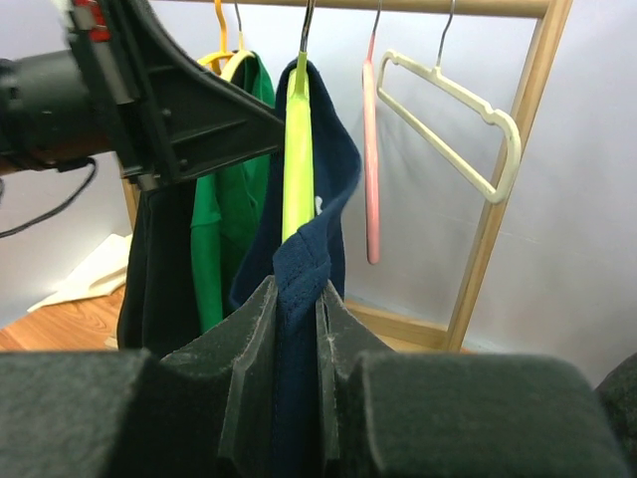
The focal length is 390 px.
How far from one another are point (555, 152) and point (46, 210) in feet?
3.045

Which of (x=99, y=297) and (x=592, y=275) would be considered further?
(x=99, y=297)

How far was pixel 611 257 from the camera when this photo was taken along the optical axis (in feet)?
1.853

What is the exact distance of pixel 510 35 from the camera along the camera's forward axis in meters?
0.518

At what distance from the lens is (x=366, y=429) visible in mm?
32

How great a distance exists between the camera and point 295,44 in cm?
68.6

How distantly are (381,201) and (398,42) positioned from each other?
27.0 cm

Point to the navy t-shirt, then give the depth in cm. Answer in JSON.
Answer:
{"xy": [333, 160], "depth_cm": 20.4}

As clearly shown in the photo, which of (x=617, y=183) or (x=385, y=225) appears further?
(x=385, y=225)

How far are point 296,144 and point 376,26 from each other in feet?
1.760

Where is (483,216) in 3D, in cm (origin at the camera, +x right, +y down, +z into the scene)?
(20.6, -2.5, 47.4)

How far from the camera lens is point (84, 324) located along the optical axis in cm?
74.2

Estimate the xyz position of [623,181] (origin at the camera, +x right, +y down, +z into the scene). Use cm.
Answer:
(41.7, -7.4, 51.9)

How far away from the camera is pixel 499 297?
68.6 cm

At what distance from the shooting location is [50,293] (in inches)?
33.26

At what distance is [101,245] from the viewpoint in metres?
0.913

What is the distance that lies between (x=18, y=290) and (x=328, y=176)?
85.8 cm
